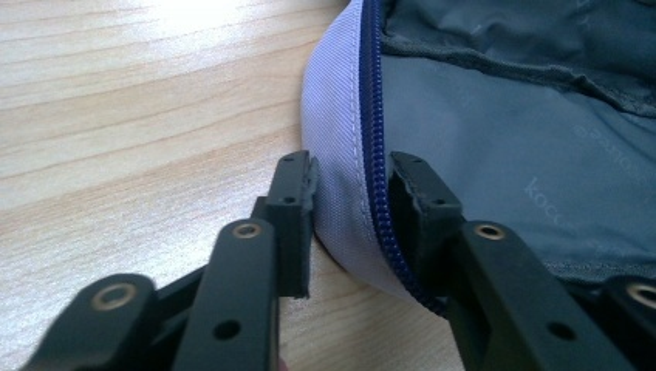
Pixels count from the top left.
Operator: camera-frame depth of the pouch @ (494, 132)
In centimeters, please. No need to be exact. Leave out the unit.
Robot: 14
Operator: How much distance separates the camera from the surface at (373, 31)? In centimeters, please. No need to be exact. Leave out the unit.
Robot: 9
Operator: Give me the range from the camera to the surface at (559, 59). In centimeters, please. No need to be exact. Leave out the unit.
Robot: 16
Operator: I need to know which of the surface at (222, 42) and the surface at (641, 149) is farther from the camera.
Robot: surface at (641, 149)
